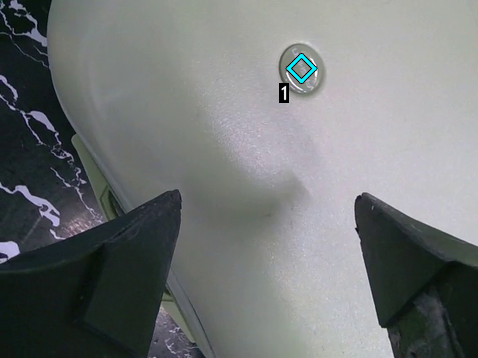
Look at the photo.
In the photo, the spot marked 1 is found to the right of the gripper.
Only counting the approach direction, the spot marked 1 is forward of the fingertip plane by 6.8 centimetres.
